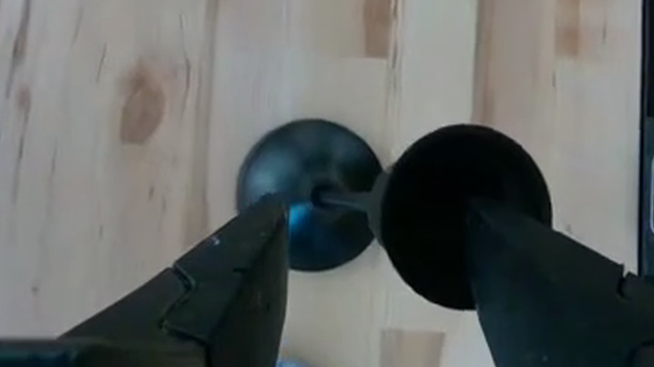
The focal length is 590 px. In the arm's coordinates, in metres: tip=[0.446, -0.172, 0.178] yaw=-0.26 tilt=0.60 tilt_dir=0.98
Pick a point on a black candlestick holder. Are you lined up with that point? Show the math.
Black candlestick holder: at (447, 165)
Spot straight below the gripper: (378, 230)
Error right in the image ≈ 0.013 m
Error up in the image ≈ 0.012 m
Image right, in the arm's axes = (cos(yaw), sin(yaw)) = (cos(-0.26), sin(-0.26)) = (0.966, -0.257)
Image up, in the arm's axes = (-sin(yaw), cos(yaw)) = (0.257, 0.966)
Move = error right * image right + error up * image up = 0.013 * (0.966, -0.257) + 0.012 * (0.257, 0.966) = (0.016, 0.008) m
New position = tip + move = (0.446, -0.172) + (0.016, 0.008) = (0.462, -0.164) m
Length of the move = sqrt(0.016^2 + 0.008^2) = 0.018 m
Lined up (within 0.02 m)? 0.018 < 0.02, so yes
